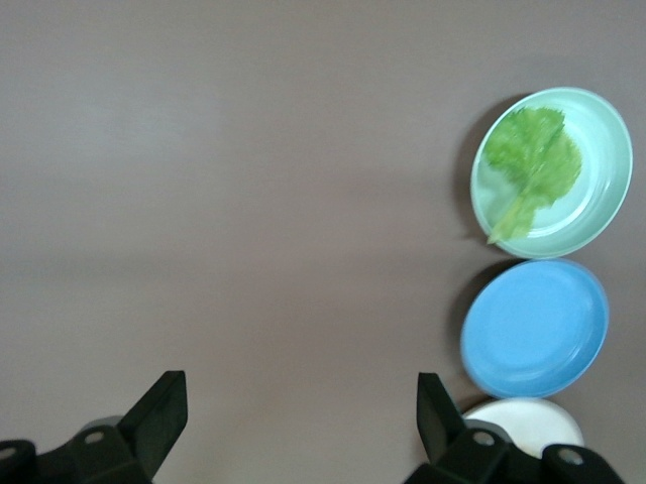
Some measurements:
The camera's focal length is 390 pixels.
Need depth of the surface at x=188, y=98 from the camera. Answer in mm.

Approximately 427 mm.

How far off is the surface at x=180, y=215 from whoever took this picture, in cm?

Approximately 45.6 cm.

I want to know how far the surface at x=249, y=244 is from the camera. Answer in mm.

Approximately 471 mm.

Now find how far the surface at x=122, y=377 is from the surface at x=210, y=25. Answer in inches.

Approximately 17.2 in.

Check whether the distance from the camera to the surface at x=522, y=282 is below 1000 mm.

Yep.

